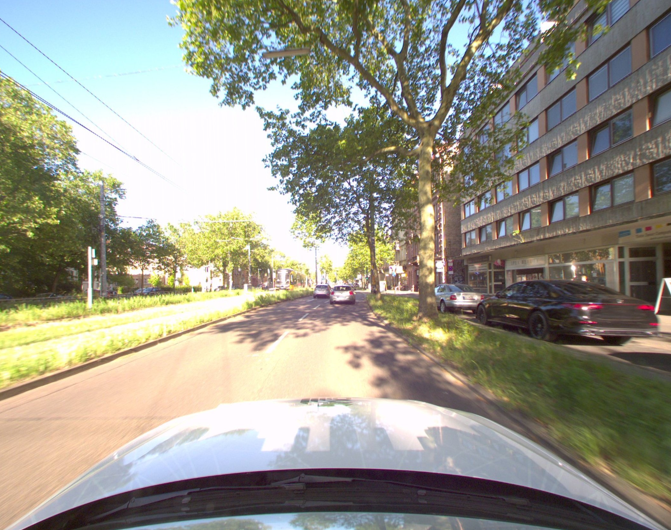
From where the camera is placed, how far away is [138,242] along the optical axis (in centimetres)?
3357

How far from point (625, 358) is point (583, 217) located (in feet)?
45.9

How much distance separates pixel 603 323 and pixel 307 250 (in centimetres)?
3571

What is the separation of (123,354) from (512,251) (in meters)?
24.5

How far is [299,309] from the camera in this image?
18.5 metres

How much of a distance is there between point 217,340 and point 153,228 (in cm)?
3829

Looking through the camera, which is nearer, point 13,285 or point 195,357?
point 195,357

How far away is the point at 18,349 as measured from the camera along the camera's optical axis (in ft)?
21.4

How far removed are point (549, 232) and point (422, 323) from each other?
14.7 metres

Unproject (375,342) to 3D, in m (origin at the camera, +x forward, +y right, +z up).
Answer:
(7.91, 0.99, -1.98)

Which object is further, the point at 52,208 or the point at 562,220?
the point at 52,208

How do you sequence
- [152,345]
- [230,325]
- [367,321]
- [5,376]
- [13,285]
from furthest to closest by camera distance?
[13,285], [367,321], [230,325], [152,345], [5,376]

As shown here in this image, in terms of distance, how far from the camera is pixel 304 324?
1135cm

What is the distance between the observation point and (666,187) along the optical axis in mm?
13642

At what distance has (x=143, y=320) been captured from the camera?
1215cm

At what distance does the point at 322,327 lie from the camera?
10702 millimetres

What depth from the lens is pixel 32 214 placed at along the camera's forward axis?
19388 mm

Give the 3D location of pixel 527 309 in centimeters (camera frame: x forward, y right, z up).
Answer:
(802, 482, -114)

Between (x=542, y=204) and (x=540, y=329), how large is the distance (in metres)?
15.7

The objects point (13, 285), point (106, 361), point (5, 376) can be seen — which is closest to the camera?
point (5, 376)

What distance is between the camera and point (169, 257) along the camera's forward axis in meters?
46.4

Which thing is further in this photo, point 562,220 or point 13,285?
point 13,285

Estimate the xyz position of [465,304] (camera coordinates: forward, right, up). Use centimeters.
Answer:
(1381, 566, -174)
